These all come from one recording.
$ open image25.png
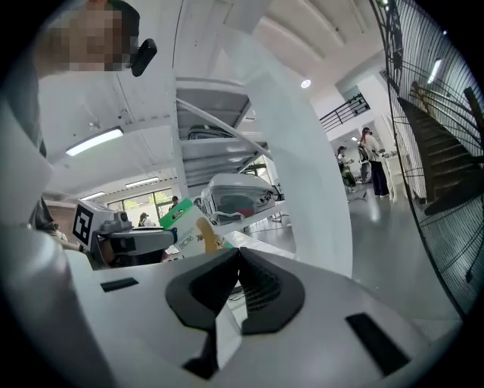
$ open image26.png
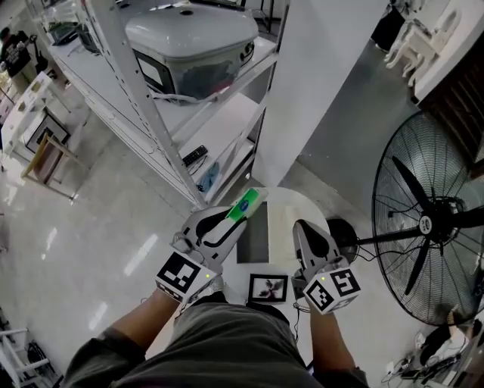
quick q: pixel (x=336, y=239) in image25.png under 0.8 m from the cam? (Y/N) Y
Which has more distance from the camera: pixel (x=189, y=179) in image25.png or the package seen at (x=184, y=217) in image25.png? pixel (x=189, y=179) in image25.png
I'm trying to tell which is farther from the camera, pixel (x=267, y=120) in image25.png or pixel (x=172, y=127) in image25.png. pixel (x=267, y=120) in image25.png
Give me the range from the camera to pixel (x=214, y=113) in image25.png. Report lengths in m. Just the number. 0.849
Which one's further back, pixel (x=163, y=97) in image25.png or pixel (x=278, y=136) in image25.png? pixel (x=163, y=97) in image25.png
